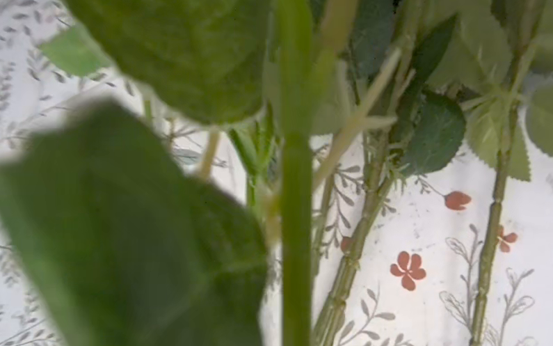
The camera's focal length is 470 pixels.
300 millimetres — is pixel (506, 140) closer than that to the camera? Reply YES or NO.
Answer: YES
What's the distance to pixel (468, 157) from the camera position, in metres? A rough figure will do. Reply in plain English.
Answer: Measured from the camera, pixel (468, 157) is 0.23 metres away.
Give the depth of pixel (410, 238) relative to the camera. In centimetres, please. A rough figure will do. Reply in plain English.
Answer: The camera sees pixel (410, 238) at a depth of 23 centimetres.
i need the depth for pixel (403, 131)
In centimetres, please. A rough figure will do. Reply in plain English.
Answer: The range from the camera to pixel (403, 131) is 20 centimetres.
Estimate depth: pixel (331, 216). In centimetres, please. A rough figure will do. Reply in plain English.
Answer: In camera coordinates, pixel (331, 216) has a depth of 24 centimetres.
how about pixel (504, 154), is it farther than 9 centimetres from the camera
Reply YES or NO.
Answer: YES
